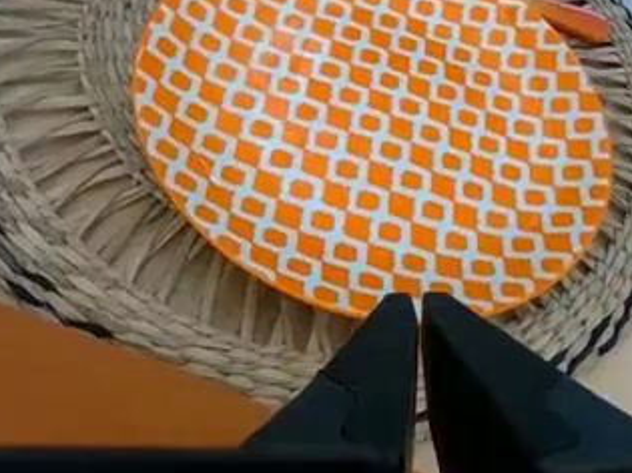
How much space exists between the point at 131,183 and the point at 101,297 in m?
0.05

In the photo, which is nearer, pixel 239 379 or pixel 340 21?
pixel 239 379

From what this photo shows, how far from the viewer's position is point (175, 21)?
282mm

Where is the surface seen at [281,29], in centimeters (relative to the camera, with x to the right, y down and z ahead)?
(-1.6, -9.9, 30.7)

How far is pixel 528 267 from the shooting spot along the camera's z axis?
26.1cm

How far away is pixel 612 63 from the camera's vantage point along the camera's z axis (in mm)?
354

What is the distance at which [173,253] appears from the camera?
0.26 m

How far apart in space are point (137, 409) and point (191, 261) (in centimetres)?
6.1

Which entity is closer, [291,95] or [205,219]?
[205,219]

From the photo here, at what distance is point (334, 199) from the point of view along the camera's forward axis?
268mm

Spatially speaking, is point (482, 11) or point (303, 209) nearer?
point (303, 209)

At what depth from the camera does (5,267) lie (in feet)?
0.79

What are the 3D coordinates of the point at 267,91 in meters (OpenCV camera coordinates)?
(-0.021, -0.065, 0.288)

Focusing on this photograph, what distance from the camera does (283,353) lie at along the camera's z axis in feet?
0.79

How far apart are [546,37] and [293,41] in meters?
0.13

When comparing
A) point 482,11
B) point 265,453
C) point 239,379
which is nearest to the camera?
point 265,453

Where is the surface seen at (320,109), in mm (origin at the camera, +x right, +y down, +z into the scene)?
(2, -57, 289)

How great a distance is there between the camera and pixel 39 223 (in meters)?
0.25

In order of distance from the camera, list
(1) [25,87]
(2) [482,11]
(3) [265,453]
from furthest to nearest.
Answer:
(2) [482,11] > (1) [25,87] > (3) [265,453]

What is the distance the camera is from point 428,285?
0.832ft

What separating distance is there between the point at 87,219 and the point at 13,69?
0.276 feet

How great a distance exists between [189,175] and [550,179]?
15.9 cm

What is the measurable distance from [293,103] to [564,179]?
12.6cm
